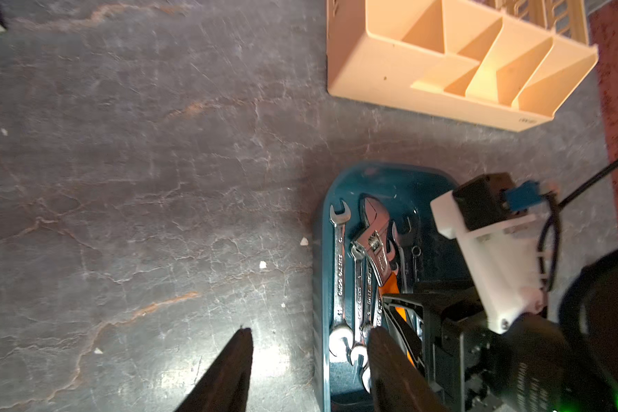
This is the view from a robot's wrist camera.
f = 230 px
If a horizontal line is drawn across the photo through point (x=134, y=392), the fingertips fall above it.
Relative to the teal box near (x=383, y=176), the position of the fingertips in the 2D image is lower.
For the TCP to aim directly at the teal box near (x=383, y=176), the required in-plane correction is 7 centimeters to the right and 1 centimeter up.
